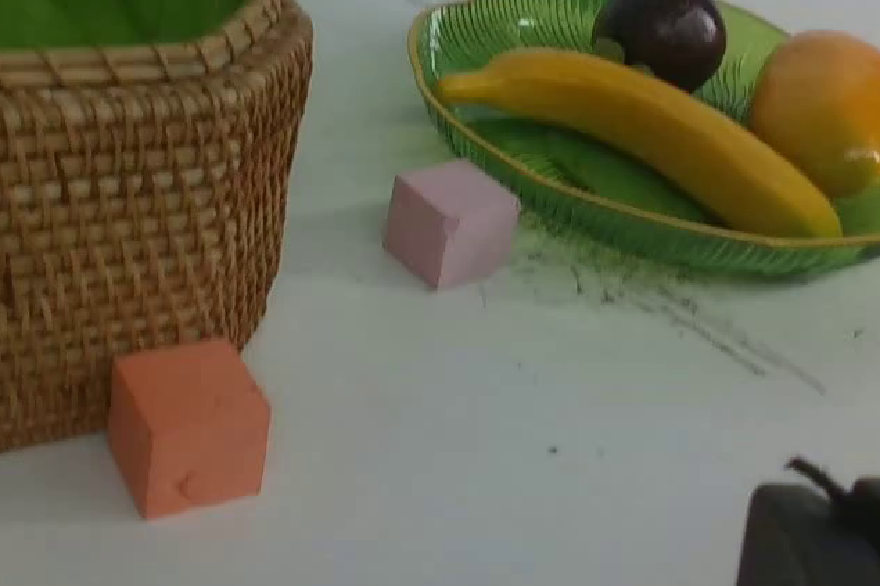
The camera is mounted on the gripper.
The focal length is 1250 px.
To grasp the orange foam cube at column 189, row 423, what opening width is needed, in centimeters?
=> 4.8 centimeters
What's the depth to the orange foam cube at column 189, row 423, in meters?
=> 0.338 meters
